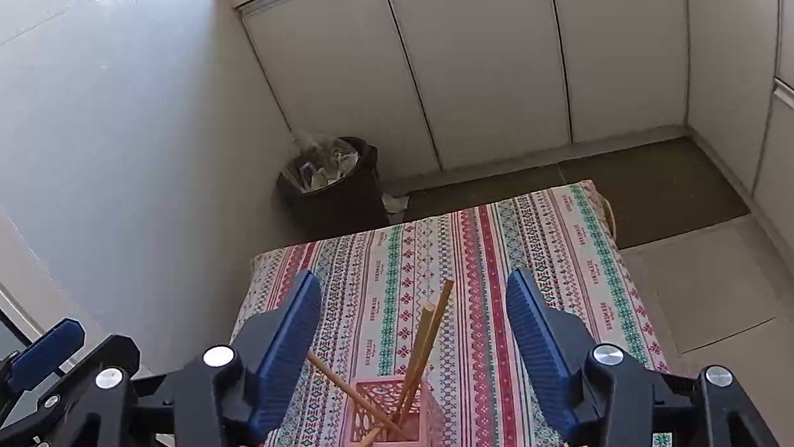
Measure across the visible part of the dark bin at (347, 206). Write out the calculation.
Real size ≈ 25.2 cm
Edge pixels: (282, 197), (378, 178)
Size in pixels = √((378 - 282)² + (197 - 178)²) = 98 px
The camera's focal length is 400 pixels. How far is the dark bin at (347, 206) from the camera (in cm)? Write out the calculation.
Distance = focal length × real size / size in pixels = 400 × 25.2 / 98 = 102.9 cm
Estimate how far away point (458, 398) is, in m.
0.406
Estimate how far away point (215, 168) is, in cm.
77.3
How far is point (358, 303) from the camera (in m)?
0.561
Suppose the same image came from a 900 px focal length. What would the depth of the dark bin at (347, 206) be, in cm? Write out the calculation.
Distance = focal length × real size / size in pixels = 900 × 25.2 / 98 = 231.4 cm
